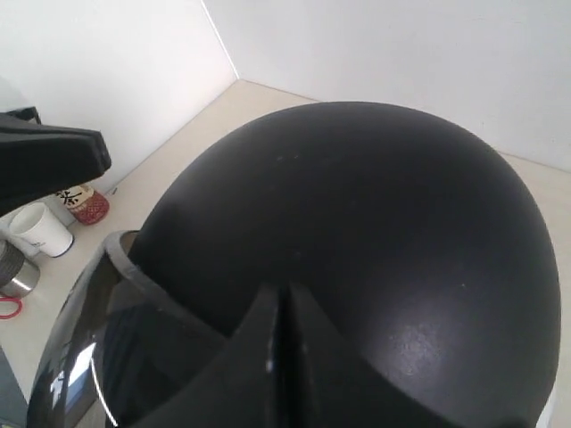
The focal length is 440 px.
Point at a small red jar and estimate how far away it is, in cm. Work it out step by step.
Pixel: (86, 203)
Opposite edges: (71, 212), (96, 191)
Size in pixels = sqrt((96 - 71)^2 + (212 - 191)^2) = 33 px
True size ≈ 6.1 cm
Depth = focal length * true size / size in pixels = 440 * 6.1 / 33 = 81.3 cm
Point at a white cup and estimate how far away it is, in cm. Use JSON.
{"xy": [40, 230], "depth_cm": 81.4}
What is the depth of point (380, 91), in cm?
74.1
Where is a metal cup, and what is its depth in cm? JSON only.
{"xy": [13, 268], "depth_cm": 79.8}
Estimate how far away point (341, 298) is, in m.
0.135
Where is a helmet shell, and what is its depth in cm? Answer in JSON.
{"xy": [375, 205], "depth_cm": 15.1}
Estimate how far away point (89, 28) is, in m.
0.810
